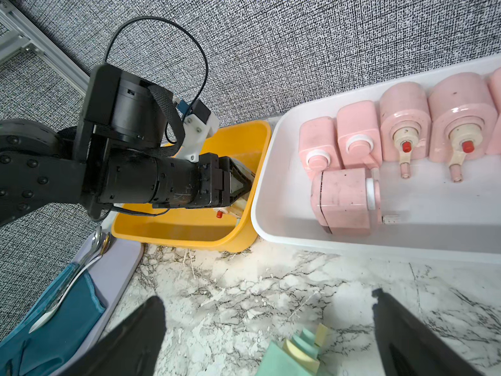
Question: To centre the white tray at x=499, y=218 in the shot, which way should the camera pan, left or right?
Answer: right

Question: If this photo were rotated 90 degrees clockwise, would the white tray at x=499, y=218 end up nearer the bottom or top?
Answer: bottom

